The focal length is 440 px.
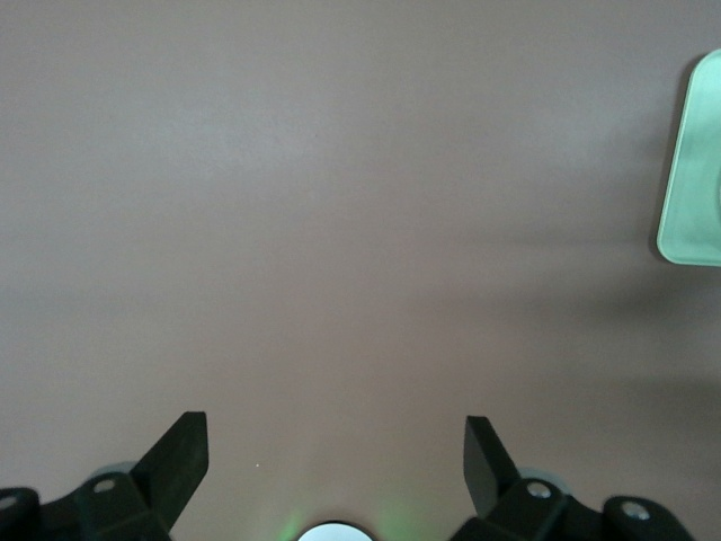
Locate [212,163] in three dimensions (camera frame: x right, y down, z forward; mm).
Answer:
(-207, -152, 593)

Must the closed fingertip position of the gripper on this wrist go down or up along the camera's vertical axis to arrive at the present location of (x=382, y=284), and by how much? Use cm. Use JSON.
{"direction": "up", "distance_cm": 4.9}

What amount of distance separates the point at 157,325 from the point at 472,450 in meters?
0.612

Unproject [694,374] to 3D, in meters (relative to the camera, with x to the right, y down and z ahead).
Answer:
(0.476, 0.143, 0.623)

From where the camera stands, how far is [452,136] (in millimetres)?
571

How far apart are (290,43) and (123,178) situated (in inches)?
11.55

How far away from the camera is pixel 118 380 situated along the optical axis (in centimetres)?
66.9

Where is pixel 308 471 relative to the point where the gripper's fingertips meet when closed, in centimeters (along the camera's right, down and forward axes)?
(-7.8, 24.8, 52.3)

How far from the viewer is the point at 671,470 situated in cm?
65.6

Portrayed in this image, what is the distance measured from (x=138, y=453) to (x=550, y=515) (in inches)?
29.89

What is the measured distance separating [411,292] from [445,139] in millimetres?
212

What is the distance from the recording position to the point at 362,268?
2.014 feet

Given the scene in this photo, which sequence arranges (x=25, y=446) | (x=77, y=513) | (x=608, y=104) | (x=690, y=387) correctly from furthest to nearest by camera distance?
(x=25, y=446) > (x=690, y=387) > (x=608, y=104) > (x=77, y=513)

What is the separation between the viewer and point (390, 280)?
61.5cm

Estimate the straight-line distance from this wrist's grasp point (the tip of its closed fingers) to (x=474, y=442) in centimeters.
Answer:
5.4

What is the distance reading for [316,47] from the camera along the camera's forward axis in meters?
0.555

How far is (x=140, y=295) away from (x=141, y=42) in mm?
344

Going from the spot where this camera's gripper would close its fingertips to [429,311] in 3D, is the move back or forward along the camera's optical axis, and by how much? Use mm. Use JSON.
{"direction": "forward", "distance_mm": 458}

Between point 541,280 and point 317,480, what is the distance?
46.0 centimetres

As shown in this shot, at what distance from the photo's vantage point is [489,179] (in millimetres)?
580

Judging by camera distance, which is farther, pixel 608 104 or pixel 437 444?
pixel 437 444

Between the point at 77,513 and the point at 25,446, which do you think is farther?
the point at 25,446

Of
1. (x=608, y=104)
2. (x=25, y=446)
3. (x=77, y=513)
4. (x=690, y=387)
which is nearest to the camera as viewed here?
(x=77, y=513)

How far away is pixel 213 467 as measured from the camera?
69.4 centimetres

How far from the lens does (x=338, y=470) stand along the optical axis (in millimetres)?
684

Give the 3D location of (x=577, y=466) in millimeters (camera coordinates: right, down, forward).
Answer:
(326, 291, 662)
